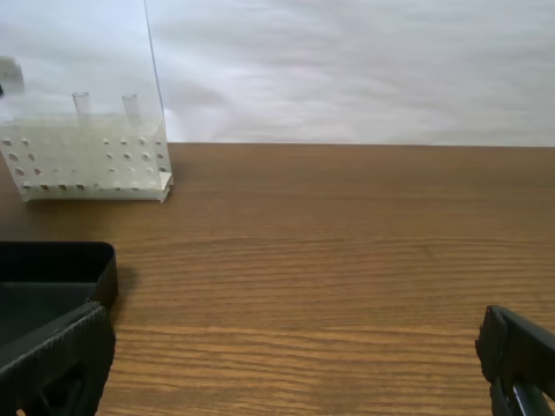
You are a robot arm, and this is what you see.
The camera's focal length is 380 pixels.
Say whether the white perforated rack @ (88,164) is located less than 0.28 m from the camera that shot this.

no

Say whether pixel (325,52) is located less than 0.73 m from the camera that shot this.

yes

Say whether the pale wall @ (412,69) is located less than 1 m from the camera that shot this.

yes

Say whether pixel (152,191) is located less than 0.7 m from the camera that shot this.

yes

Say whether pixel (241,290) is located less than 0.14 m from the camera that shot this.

no

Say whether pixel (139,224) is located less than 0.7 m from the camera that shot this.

yes

